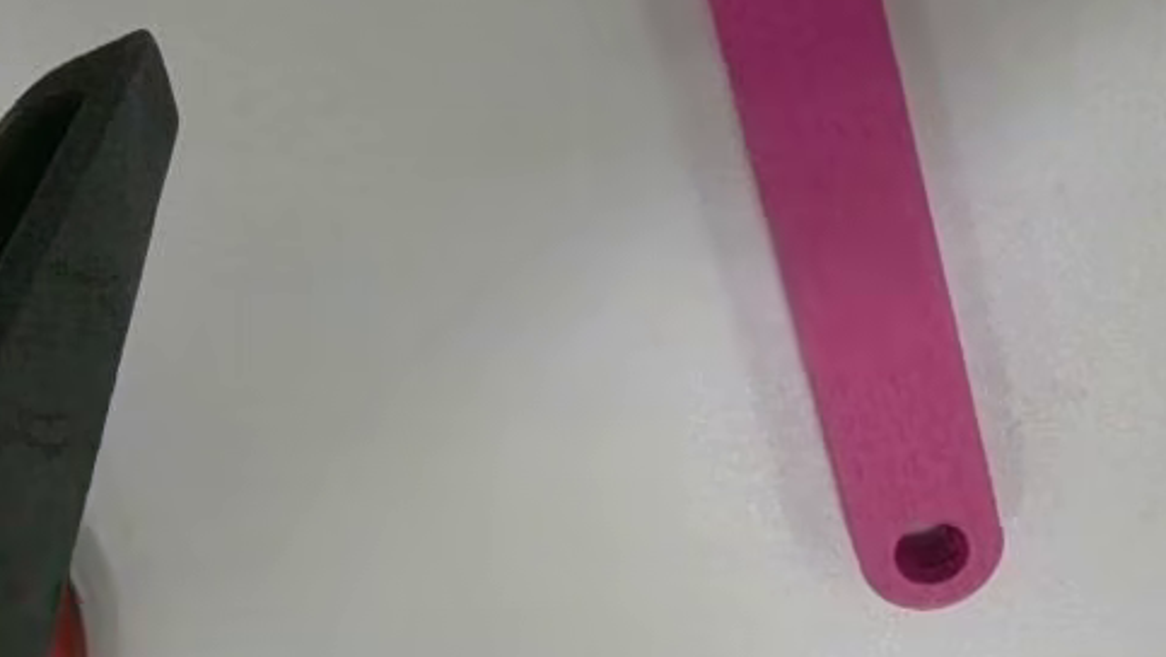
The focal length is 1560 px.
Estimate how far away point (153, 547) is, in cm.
19.1
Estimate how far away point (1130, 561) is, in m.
0.199
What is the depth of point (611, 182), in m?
0.178
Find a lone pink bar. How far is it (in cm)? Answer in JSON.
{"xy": [805, 51], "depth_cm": 16.6}
